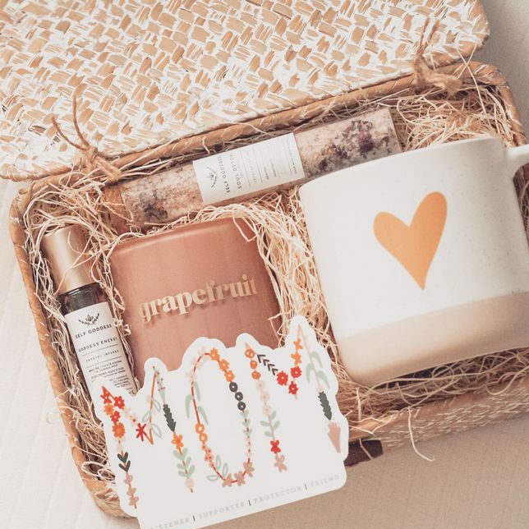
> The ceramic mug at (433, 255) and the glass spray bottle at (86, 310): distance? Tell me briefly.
My estimate is 16.6 cm.
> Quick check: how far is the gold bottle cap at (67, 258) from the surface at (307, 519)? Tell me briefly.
Around 17.6 cm.
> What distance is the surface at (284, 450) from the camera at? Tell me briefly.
That's 45.7 cm.
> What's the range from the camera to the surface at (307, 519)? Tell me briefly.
Close to 52.3 cm.
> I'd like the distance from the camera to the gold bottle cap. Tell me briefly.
Approximately 48.4 cm.
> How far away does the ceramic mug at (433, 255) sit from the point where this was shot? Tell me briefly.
It's about 42.7 cm away.
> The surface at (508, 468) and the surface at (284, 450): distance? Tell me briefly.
About 12.8 cm.
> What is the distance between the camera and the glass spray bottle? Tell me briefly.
48.5 cm.
